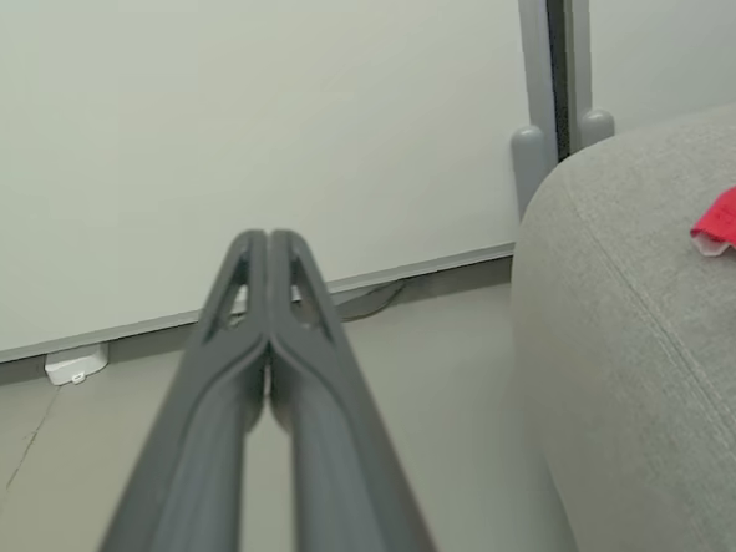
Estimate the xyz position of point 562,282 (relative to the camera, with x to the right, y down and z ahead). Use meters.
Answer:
(0.125, 0.003, 0.428)

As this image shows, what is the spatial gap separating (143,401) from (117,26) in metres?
0.520

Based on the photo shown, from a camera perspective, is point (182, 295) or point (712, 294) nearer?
point (712, 294)

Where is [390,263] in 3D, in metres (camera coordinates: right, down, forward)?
(0.027, -0.017, 0.863)

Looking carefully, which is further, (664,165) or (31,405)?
(31,405)

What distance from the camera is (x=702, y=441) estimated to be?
0.951 ft

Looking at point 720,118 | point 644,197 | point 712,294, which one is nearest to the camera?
point 712,294

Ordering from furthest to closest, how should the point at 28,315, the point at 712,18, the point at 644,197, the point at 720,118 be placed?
1. the point at 28,315
2. the point at 712,18
3. the point at 720,118
4. the point at 644,197

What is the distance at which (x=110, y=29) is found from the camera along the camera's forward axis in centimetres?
64.2

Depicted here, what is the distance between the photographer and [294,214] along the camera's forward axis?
2.630ft

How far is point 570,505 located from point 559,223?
0.195 metres

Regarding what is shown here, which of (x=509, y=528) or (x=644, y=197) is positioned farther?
(x=509, y=528)

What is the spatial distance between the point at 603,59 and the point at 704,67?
4.77 inches

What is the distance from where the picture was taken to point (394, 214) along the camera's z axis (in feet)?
2.695

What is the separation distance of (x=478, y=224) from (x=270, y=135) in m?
0.303

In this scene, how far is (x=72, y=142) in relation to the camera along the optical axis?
28.11 inches

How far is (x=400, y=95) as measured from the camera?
727mm

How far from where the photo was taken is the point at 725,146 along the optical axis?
1.385ft

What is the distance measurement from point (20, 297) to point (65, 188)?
0.206m

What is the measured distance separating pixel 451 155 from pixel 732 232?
0.472m

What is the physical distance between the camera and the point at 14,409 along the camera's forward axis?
893 mm

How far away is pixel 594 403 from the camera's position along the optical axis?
14.67 inches

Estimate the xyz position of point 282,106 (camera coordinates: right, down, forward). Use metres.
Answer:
(-0.105, -0.204, 0.718)
